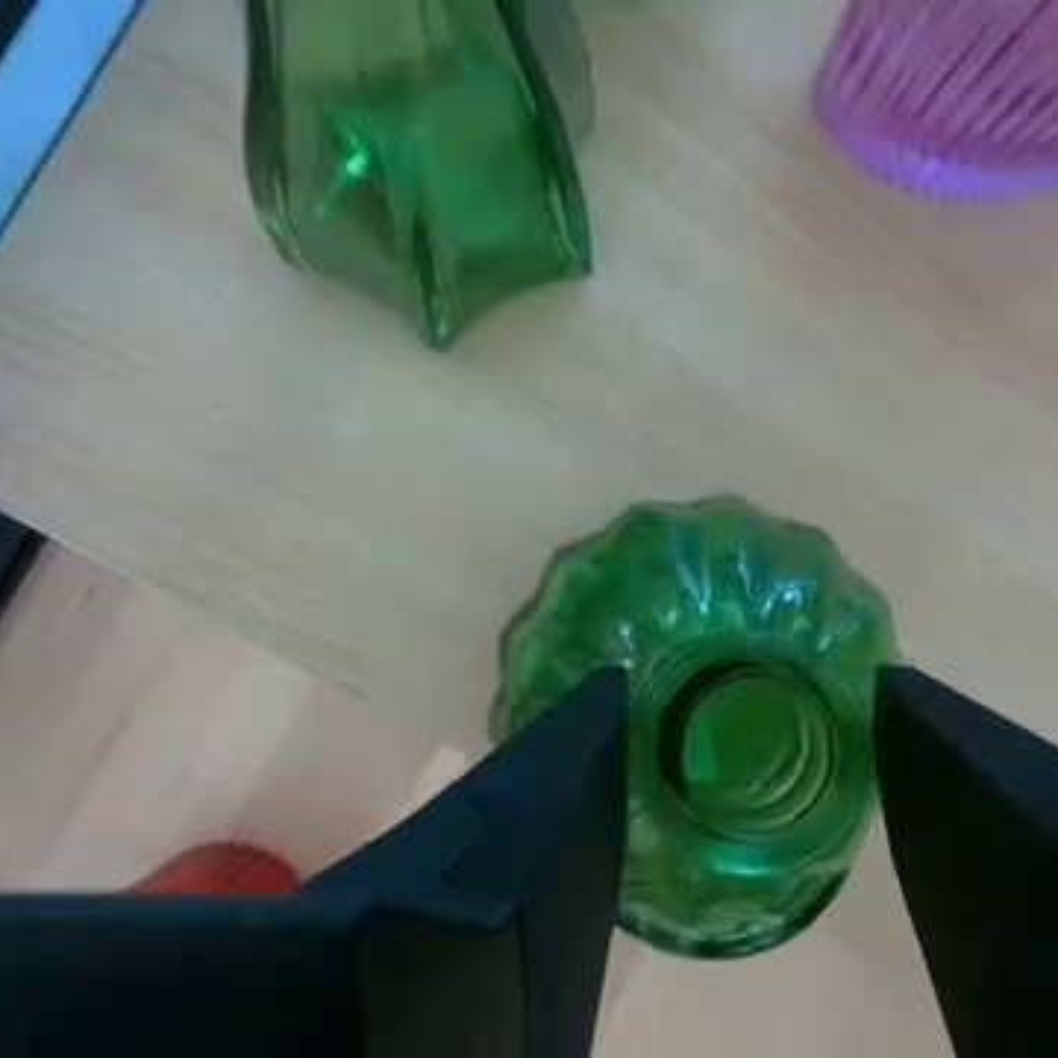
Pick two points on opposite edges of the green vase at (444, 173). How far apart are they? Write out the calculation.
Real span ≈ 5.3 cm
Edges: (248, 173), (574, 173)
Span in pixels = 574 - 248 = 326 px
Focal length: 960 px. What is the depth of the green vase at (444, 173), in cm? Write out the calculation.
Depth = focal length · real span / span in pixels = 960 · 5.3 / 326 = 15.6 cm
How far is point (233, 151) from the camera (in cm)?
17.9
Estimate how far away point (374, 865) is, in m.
0.061
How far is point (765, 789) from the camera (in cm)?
10.6
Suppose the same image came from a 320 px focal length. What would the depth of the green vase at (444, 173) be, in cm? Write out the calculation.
Depth = focal length · real span / span in pixels = 320 · 5.3 / 326 = 5.2 cm
